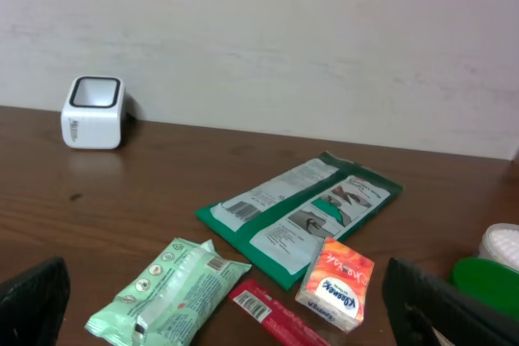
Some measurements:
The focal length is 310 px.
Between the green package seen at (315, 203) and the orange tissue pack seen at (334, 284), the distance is 14.3 cm.
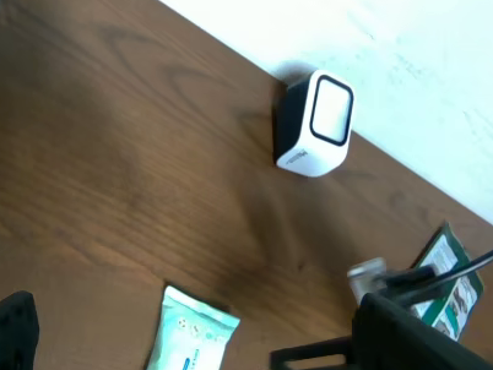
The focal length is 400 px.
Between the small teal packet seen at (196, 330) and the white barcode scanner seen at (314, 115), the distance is 29.8 cm.
